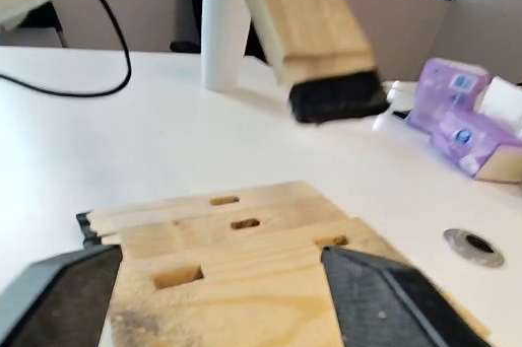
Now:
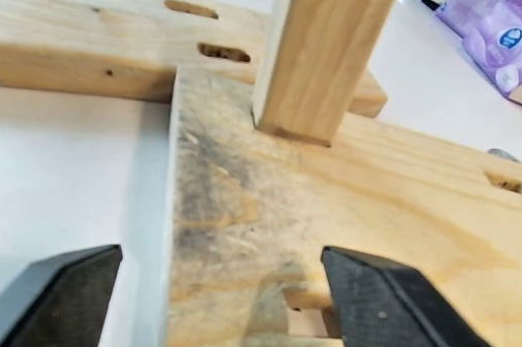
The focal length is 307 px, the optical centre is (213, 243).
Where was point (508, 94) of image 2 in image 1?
[474, 176]
